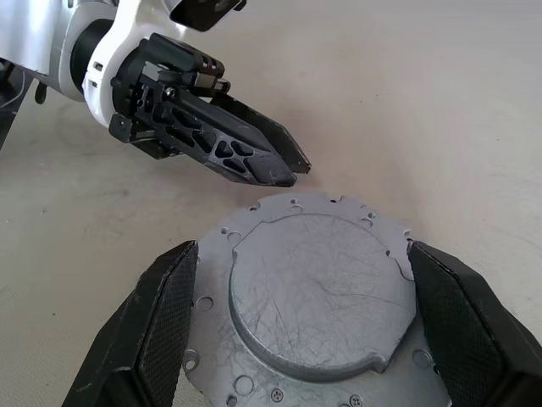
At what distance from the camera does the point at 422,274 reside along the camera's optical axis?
0.091 m

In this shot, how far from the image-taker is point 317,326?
0.282 ft

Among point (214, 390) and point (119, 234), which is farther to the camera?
point (119, 234)

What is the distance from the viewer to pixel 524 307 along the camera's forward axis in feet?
0.465

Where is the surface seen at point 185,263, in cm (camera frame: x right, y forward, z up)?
(-2.2, 9.1, -1.6)

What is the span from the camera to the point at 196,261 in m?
0.101

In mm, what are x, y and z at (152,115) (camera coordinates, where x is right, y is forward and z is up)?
(-55, 159, 42)

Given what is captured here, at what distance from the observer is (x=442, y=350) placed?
8.0 centimetres

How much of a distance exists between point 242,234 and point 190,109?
7.1 cm

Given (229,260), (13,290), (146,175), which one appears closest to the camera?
(229,260)

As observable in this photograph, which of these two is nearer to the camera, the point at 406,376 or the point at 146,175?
the point at 406,376

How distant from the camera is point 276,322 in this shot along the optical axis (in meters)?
0.087

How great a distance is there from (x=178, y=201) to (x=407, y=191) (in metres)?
0.135

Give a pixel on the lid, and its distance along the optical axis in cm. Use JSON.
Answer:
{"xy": [308, 292], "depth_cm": 9.3}

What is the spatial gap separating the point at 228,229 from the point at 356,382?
0.060 meters

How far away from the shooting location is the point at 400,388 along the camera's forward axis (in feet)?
0.259

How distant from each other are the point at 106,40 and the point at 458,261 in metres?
0.169

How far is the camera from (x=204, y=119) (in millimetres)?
152
